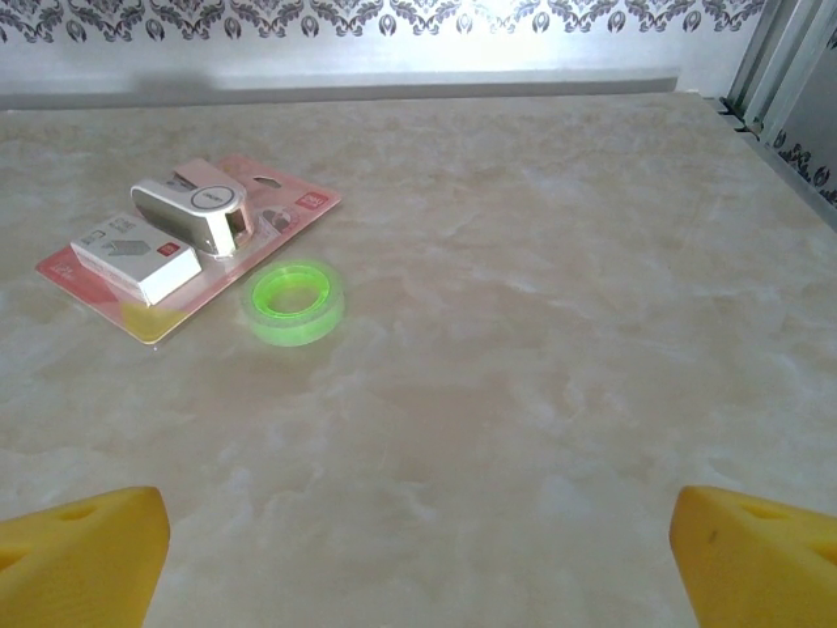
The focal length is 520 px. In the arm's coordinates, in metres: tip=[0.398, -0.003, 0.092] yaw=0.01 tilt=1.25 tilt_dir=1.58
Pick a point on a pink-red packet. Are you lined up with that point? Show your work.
Pink-red packet: at (277, 219)
Going straight down, the gripper lands: below the picture
Gap right in the picture ≈ -0.079 m
Gap up in the picture ≈ 0.203 m
Picture right, in the arm's axes = (cos(yaw), sin(yaw)) = (cos(0.01), sin(0.01)) = (1.000, 0.010)
Picture up, in the arm's axes = (-sin(yaw), cos(yaw)) = (-0.010, 1.000)
Move = gap right · picture right + gap up · picture up = -0.079 · (1.000, 0.010) + 0.203 · (-0.010, 1.000) = (-0.081, 0.202) m
Target = tip + move = (0.398, -0.003) + (-0.081, 0.202) = (0.317, 0.199) m
Length of the move = √((-0.081)² + 0.202²) = 0.218 m
Lined up (within 0.02 m)? 0.218 ≥ 0.02, so no
